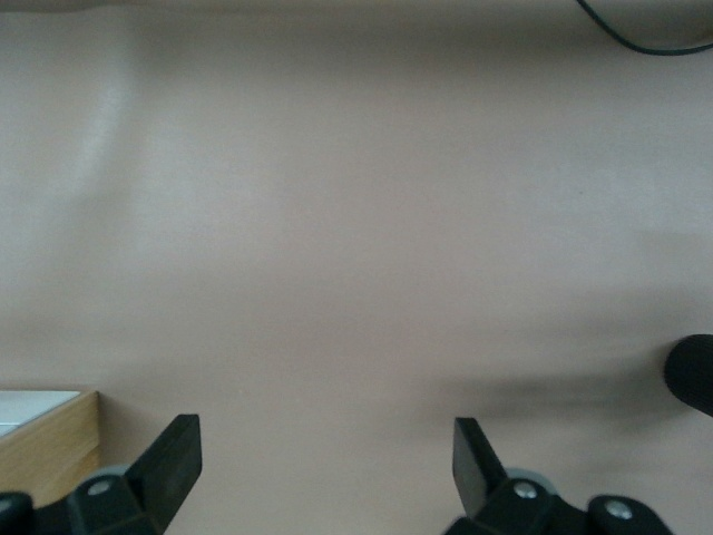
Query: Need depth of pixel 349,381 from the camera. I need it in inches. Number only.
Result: 22.3
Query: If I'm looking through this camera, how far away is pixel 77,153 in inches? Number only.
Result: 21.7
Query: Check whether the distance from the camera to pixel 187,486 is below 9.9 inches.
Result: yep
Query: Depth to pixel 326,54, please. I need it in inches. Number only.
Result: 21.1
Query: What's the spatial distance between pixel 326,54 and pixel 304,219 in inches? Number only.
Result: 8.2
